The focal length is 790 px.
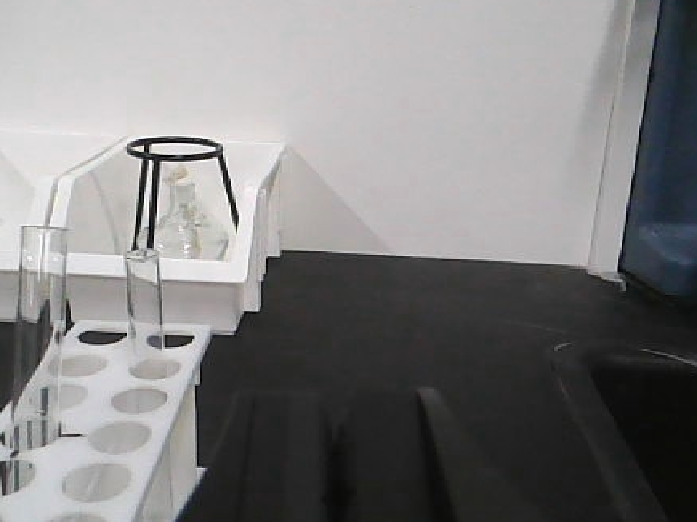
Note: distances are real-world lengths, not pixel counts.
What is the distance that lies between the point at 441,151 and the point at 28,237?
0.548 metres

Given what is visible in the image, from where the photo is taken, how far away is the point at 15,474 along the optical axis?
29.0 cm

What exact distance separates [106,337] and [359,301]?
1.074 feet

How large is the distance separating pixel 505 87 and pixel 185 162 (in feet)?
1.048

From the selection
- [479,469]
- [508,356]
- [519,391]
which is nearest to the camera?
[479,469]

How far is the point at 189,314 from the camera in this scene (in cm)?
61.8

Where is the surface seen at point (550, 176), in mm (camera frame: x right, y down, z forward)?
(201, -84, 796)

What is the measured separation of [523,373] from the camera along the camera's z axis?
1.944 ft

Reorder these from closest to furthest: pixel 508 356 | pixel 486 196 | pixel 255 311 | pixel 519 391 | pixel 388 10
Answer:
pixel 519 391 → pixel 508 356 → pixel 255 311 → pixel 388 10 → pixel 486 196

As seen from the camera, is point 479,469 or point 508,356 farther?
point 508,356

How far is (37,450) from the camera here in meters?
0.300

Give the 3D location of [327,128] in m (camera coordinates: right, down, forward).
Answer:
(-0.021, -0.132, 0.787)

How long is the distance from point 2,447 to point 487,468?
10.14 inches

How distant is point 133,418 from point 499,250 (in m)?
0.561

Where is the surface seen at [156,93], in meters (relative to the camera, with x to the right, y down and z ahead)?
(-0.190, -0.166, 0.781)

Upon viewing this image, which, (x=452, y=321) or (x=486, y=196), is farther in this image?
(x=486, y=196)

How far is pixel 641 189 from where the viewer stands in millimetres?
769

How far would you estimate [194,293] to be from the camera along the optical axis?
0.609m

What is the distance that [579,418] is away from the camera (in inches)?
21.09

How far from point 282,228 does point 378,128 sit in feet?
0.470

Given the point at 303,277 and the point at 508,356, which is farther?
the point at 303,277

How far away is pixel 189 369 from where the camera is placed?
36.7 centimetres

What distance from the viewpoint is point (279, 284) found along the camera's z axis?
2.416ft
